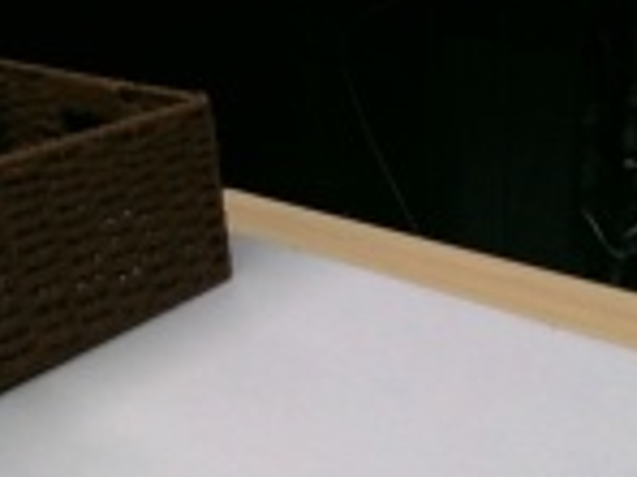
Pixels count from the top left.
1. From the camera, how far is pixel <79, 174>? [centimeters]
52.0
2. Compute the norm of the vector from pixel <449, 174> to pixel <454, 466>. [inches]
52.6
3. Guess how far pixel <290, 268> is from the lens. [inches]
24.4
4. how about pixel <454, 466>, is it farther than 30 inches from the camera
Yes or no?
no
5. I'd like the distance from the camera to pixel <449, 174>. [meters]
1.718
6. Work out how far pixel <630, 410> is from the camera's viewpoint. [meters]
0.435
